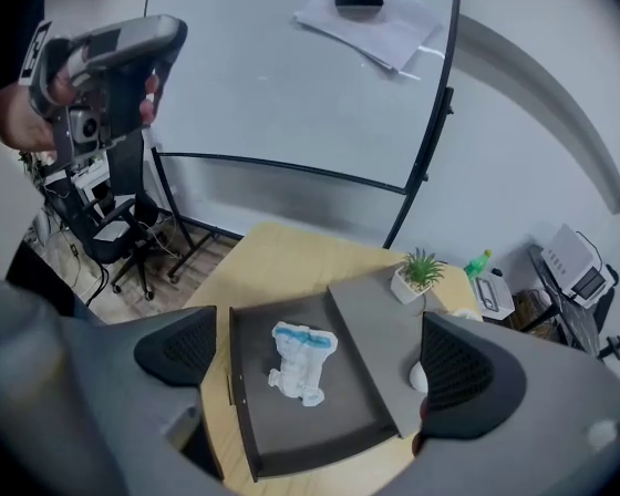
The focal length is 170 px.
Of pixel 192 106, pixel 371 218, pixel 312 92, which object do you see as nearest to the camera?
pixel 312 92

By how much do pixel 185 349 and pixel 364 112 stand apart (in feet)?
1.740

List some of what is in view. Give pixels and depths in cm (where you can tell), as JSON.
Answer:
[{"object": "small potted plant", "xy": [419, 272], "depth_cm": 21.8}, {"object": "open dark grey box", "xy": [354, 429]}, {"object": "blue band", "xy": [303, 337]}]

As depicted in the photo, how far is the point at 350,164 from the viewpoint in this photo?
45.3cm

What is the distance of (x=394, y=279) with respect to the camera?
24.6 centimetres

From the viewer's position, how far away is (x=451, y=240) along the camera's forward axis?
798mm

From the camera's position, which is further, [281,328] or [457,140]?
[457,140]

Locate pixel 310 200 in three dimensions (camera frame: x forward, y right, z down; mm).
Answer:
(929, 2, -269)

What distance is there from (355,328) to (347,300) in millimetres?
47

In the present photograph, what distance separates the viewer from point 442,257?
0.892m

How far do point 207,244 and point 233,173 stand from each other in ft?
2.924

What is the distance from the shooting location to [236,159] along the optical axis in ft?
1.860

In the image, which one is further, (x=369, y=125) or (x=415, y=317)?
(x=369, y=125)

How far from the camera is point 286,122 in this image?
0.419m

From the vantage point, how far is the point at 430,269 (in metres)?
0.213

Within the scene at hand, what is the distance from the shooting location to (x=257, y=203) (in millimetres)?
1077

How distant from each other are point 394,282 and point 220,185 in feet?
4.108

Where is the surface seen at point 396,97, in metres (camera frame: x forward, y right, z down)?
(0.290, 0.211, -0.369)
